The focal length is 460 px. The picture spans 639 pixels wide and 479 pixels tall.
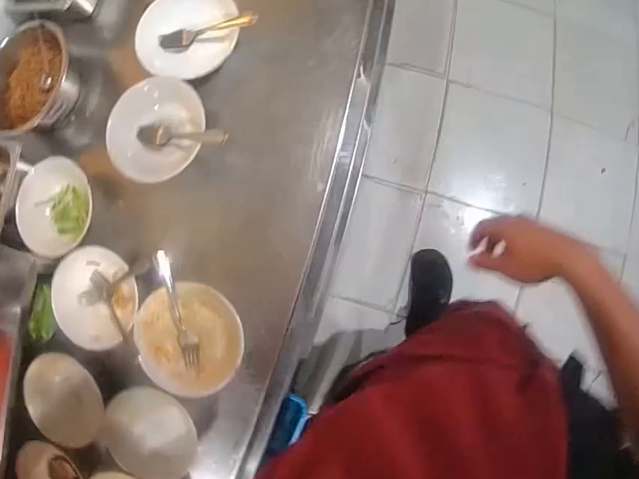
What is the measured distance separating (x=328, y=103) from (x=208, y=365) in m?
0.415

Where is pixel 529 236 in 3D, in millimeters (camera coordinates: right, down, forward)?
(216, -1, 434)

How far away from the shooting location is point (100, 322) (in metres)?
0.630

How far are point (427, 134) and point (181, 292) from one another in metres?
1.063

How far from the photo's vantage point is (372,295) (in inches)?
56.54

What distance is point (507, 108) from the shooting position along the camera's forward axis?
1462 mm

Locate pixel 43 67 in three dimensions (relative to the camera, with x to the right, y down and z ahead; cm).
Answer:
(-46.5, -30.3, 64.8)

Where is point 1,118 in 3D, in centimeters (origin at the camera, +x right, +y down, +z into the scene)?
(-56.2, -22.3, 65.8)

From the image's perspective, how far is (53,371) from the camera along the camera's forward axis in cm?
61.5

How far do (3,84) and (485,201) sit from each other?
1.383m

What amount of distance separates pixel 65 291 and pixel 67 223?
11.7 centimetres

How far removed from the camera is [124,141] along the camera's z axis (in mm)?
628

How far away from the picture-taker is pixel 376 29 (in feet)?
3.016

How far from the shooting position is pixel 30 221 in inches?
25.43

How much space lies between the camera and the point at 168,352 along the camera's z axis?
0.626 meters

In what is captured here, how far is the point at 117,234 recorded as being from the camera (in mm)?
675
